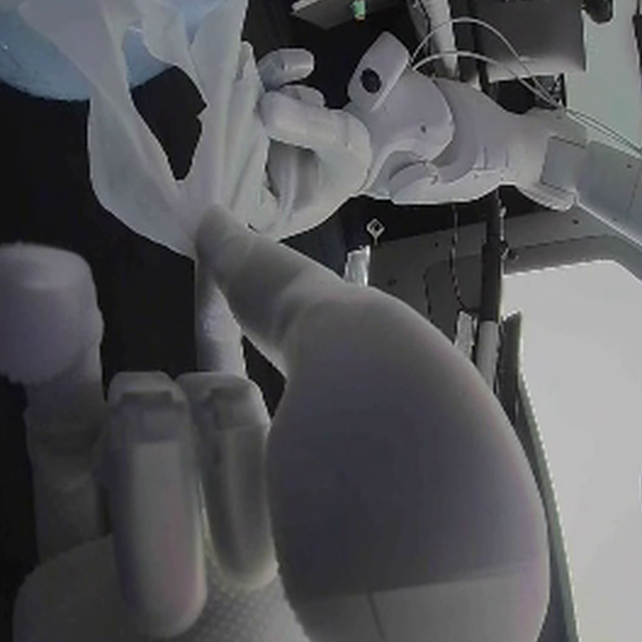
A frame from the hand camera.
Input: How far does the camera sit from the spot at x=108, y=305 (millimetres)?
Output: 653 mm.
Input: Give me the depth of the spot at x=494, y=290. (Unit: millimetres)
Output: 632 mm.
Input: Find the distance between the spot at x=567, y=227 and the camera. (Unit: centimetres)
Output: 244.0 cm.
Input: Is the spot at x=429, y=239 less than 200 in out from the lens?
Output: Yes.
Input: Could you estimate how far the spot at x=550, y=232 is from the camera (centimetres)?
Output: 248.1 cm.
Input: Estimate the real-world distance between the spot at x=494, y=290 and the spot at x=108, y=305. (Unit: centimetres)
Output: 85.0 cm.
